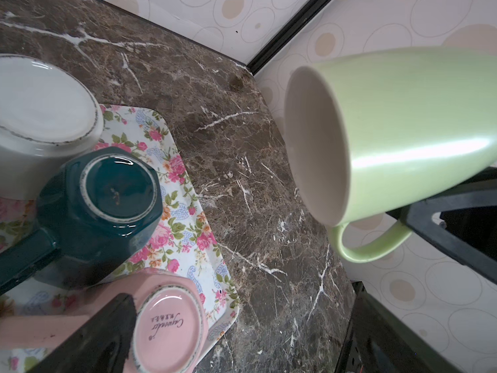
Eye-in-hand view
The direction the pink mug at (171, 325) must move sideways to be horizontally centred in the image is right.
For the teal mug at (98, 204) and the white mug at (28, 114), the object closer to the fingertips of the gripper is the teal mug.
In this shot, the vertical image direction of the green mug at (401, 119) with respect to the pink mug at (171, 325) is up.
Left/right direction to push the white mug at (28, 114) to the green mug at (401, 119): right.
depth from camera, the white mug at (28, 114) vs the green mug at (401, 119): farther
